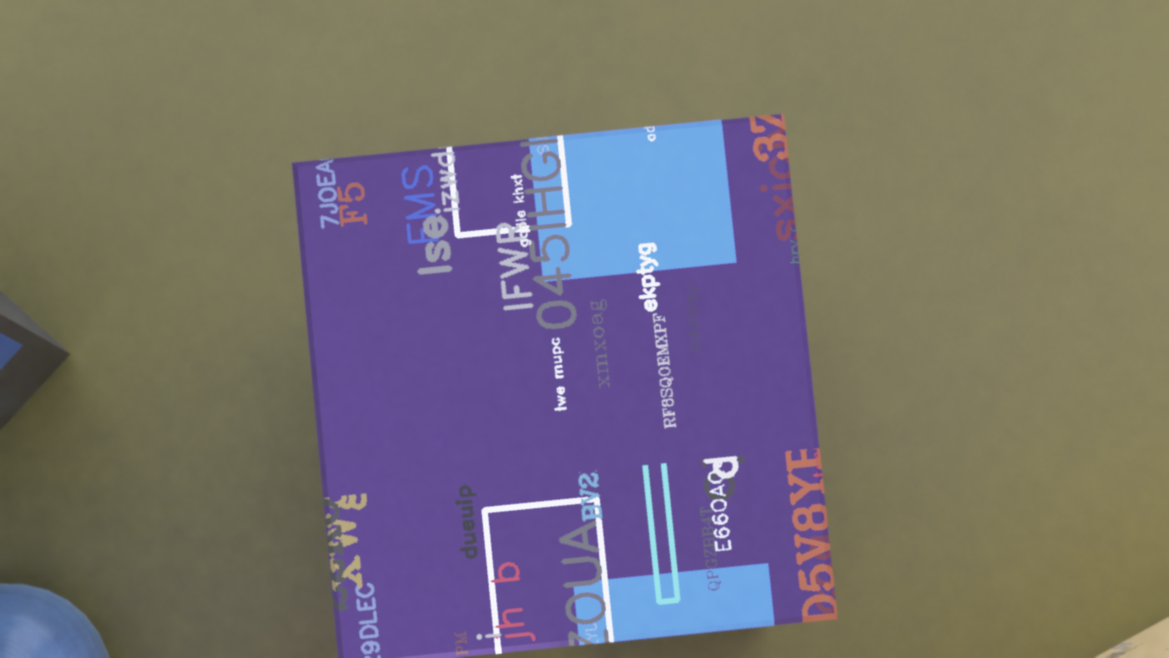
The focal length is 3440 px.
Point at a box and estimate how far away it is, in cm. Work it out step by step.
Position in the image: (563, 391)
Edge pixels: (537, 138), (588, 643)
Span in the image = √((588 − 537)² + (643 − 138)²) = 508 px
True span ≈ 7.1 cm
Distance = focal length × true span ÷ span in the image = 3440 × 7.1 ÷ 508 = 48.1 cm
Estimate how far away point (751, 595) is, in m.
0.475
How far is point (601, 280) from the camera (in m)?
0.479
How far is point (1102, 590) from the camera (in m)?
0.657
